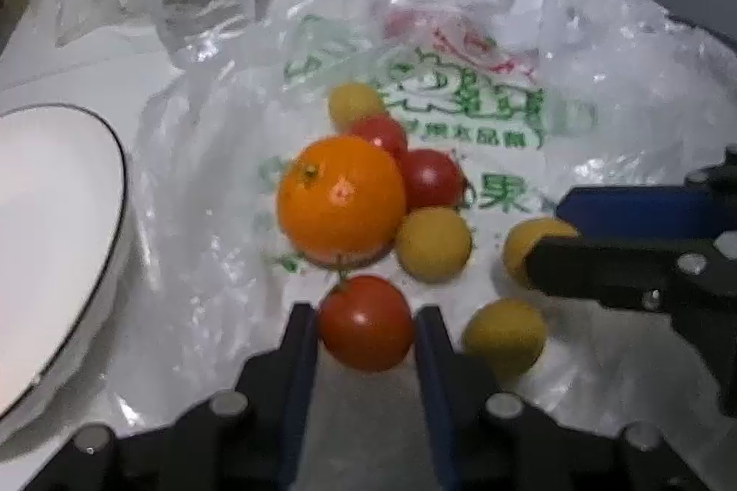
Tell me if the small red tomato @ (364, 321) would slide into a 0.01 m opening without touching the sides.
No.
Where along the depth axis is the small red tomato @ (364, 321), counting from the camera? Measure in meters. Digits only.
0.113
